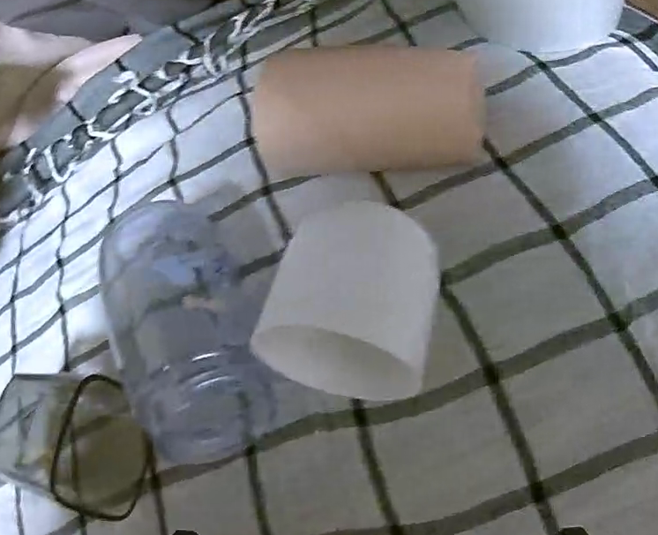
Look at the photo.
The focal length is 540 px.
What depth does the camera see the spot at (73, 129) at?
~0.455m
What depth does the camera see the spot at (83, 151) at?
~0.457m
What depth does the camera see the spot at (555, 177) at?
~0.251m
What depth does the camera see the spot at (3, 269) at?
~0.443m
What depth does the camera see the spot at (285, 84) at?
~0.263m
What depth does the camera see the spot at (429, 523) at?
~0.191m
